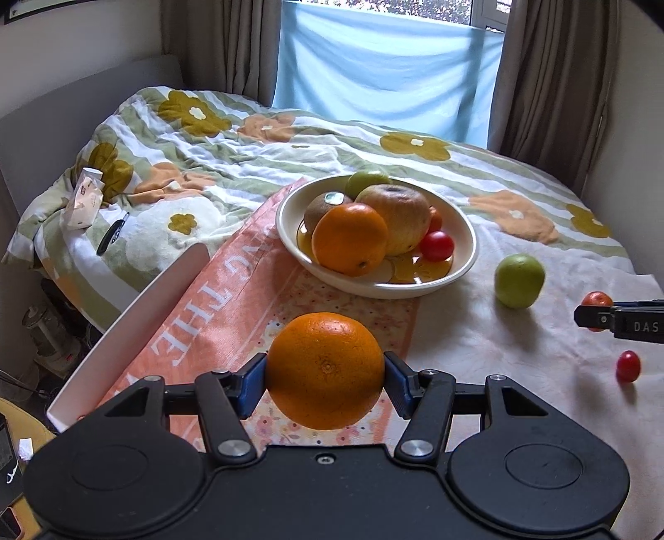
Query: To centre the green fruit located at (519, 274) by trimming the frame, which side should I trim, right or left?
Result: Left
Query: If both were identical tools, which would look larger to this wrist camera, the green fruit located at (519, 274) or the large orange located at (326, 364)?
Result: The large orange
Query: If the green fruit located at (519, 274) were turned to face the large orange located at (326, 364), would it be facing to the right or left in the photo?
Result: Left
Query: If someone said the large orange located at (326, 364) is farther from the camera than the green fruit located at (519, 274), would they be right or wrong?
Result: Wrong
